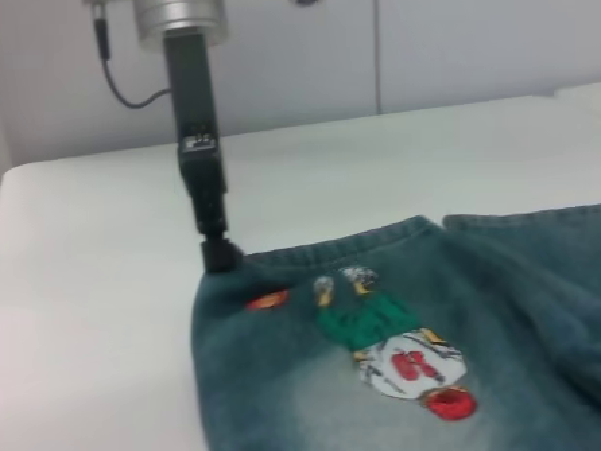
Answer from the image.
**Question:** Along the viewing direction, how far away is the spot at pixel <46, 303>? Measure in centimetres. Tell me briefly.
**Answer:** Somewhere near 56.1 cm.

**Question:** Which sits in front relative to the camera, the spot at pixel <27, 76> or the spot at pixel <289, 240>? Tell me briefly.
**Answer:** the spot at pixel <289, 240>

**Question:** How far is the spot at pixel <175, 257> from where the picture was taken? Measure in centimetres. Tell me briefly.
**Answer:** 61.0 cm from the camera.

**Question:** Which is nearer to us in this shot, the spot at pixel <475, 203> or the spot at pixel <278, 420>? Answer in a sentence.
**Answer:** Pretty sure it's the spot at pixel <278, 420>.

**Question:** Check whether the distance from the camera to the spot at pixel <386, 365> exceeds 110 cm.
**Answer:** No

